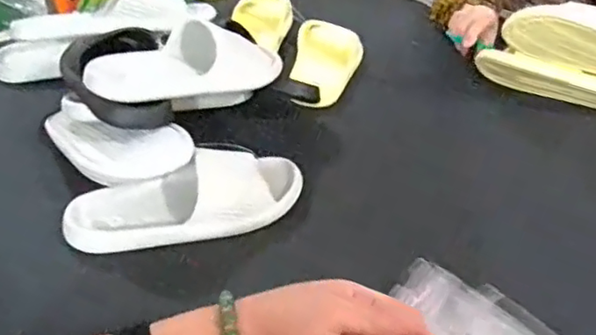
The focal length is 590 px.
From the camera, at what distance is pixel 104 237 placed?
0.61 m

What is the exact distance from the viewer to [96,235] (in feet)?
2.02

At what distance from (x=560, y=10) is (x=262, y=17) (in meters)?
0.48

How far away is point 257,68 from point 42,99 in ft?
1.23

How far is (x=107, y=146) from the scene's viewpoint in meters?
0.65

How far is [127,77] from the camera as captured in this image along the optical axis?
65.8 cm

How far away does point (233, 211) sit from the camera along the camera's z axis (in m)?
0.64

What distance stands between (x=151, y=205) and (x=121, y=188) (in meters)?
0.04

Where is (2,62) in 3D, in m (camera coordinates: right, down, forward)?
(-0.438, -0.155, 0.877)

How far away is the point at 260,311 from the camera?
14.53 inches

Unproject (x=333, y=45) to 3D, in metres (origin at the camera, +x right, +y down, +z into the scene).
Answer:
(0.056, -0.196, 0.945)

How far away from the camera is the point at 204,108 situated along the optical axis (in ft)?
2.54

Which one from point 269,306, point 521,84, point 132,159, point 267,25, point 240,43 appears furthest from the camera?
point 267,25

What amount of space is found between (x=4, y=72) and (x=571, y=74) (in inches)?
32.57

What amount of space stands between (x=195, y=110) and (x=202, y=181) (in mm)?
176

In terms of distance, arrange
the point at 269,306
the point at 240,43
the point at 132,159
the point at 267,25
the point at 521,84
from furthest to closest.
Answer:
1. the point at 267,25
2. the point at 521,84
3. the point at 240,43
4. the point at 132,159
5. the point at 269,306

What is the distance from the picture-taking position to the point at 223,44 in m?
0.70

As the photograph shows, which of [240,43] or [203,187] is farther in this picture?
[240,43]

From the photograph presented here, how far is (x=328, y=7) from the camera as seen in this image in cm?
135.5

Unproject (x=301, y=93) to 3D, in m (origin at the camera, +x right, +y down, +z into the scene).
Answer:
(0.005, -0.102, 0.813)

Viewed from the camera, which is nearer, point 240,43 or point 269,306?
point 269,306

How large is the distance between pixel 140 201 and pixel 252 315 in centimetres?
31.7

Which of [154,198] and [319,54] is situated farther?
[319,54]
